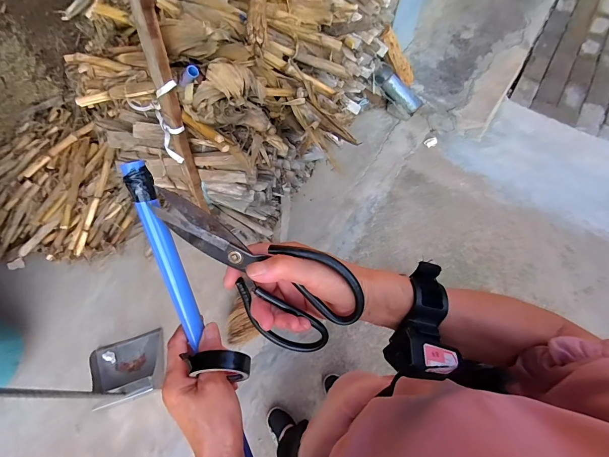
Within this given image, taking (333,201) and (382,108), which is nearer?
(333,201)

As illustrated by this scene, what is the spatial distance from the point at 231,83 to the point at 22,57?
1.482m

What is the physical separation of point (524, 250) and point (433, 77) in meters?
1.014

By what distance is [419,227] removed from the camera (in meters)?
1.541

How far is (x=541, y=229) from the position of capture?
146.0 centimetres

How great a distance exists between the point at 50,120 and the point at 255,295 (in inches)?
67.58

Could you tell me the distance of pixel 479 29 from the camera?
2.035 metres

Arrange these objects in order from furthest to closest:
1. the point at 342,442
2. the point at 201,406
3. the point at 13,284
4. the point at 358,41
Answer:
the point at 13,284
the point at 358,41
the point at 342,442
the point at 201,406

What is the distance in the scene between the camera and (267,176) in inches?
36.65

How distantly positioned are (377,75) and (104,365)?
176.2 cm

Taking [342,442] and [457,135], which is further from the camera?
[457,135]

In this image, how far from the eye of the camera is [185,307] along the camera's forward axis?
0.302 metres

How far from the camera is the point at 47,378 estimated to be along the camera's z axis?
1141 millimetres

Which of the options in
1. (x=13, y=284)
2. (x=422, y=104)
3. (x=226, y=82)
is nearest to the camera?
(x=226, y=82)

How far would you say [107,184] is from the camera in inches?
54.58

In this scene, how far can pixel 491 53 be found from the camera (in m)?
1.832

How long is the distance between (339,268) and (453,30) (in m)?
2.227

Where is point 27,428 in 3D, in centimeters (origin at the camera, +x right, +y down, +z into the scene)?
(-97.8, 70.6, 112.0)

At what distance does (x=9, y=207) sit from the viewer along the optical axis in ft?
4.509

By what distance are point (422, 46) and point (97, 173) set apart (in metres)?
1.874

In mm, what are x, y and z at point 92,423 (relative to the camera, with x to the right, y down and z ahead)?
(-747, 687, 1117)

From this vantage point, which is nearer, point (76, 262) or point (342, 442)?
point (342, 442)

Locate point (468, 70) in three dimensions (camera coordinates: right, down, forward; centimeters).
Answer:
(91.6, -88.2, 176.9)
